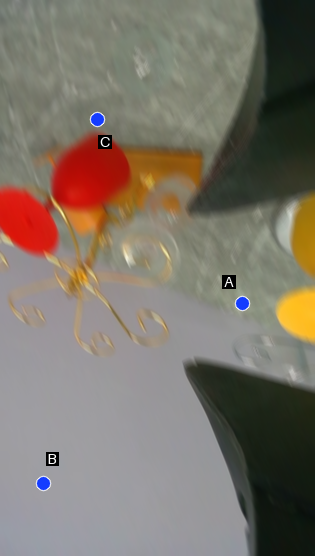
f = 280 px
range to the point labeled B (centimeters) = 43.0
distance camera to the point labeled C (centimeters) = 53.4
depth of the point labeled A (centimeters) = 72.6
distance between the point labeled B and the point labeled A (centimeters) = 55.1
